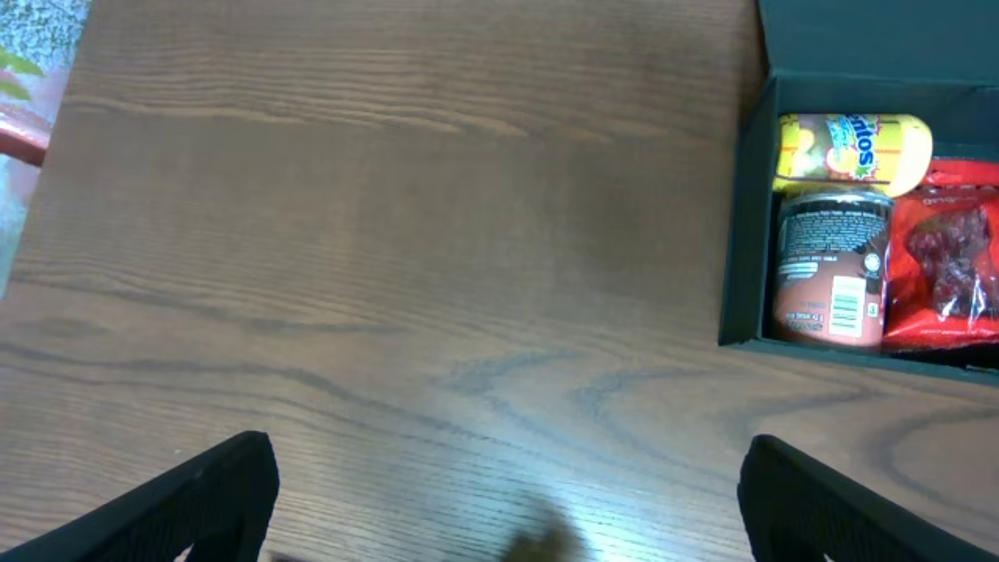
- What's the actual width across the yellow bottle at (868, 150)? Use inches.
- 1.9 inches.
